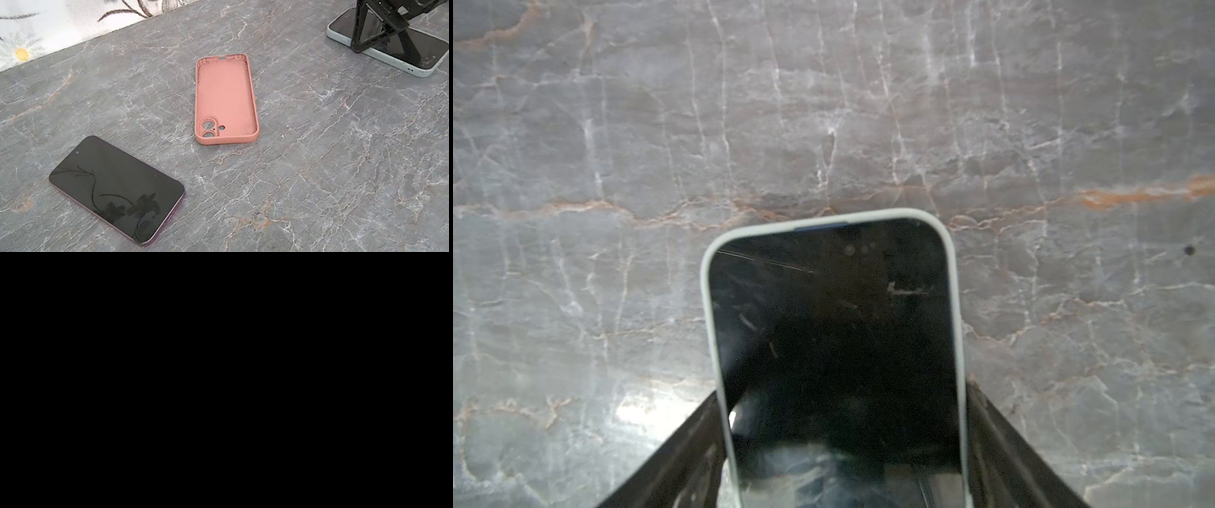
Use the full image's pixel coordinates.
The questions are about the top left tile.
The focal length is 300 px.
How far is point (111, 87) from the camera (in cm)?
42.5
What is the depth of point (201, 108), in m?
0.379
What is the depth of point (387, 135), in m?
0.329
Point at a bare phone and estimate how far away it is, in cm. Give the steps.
Location: (117, 188)
Opposite edges: (96, 214), (135, 158)
Apparent span = sqrt((135 - 96)^2 + (214 - 158)^2) = 68 px
True span: about 6.9 cm
Depth = focal length * true span / apparent span = 300 * 6.9 / 68 = 30.4 cm
